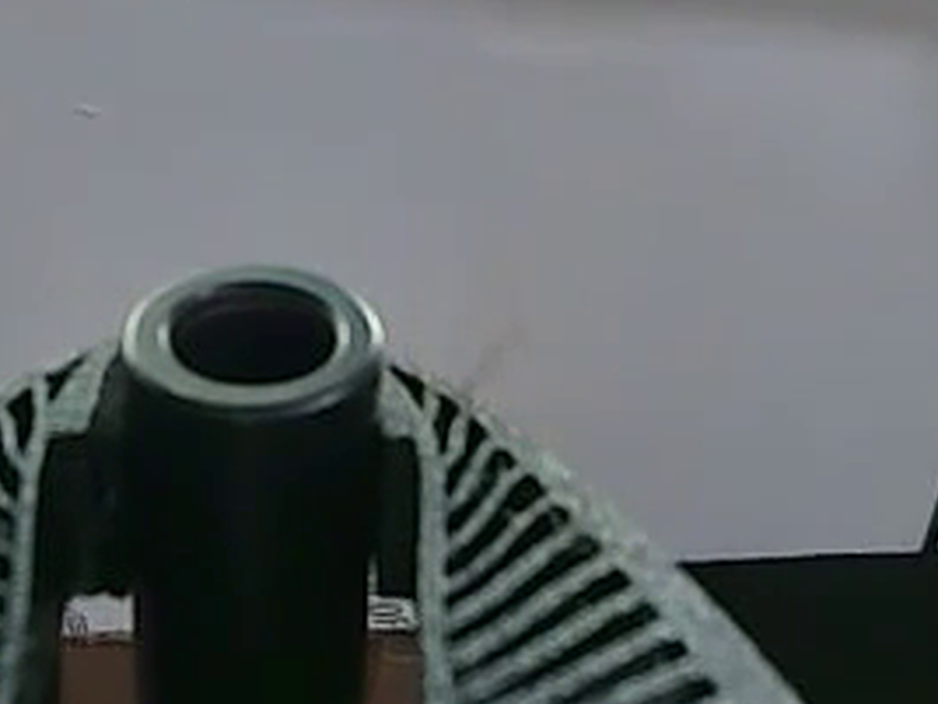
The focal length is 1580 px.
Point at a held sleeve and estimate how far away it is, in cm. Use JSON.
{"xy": [243, 537], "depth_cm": 12.5}
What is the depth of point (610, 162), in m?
0.558
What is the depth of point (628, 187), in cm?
56.3
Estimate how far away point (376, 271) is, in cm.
54.1
